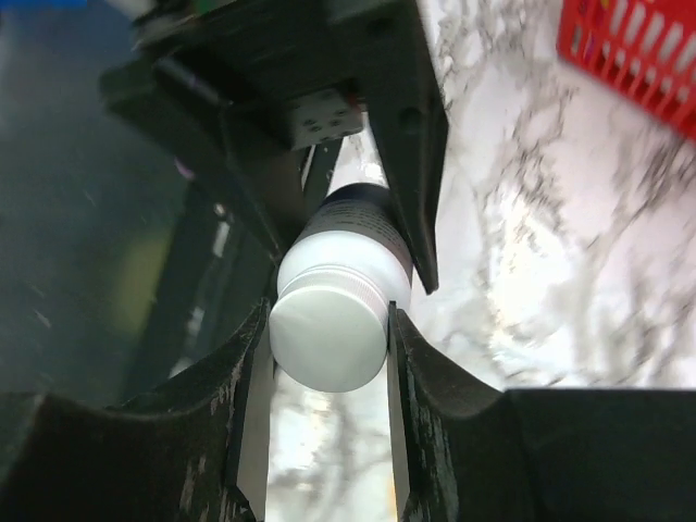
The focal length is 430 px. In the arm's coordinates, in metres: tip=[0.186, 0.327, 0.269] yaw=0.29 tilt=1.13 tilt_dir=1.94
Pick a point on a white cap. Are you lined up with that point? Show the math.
White cap: at (330, 342)
Going straight down, the gripper lands at: (333, 319)
Error right in the image ≈ 0.002 m
Error up in the image ≈ -0.009 m
Image right, in the arm's axes = (cos(yaw), sin(yaw)) = (cos(0.29), sin(0.29)) = (0.958, 0.286)
Image up, in the arm's axes = (-sin(yaw), cos(yaw)) = (-0.286, 0.958)
Move = error right × image right + error up × image up = 0.002 × (0.958, 0.286) + (-0.009) × (-0.286, 0.958) = (0.004, -0.008) m
Target = tip + move = (0.186, 0.327) + (0.004, -0.008) = (0.190, 0.319) m
Distance to move = √(0.004² + (-0.008)²) = 0.009 m
Lined up (within 0.02 m)? 0.009 < 0.02, so yes
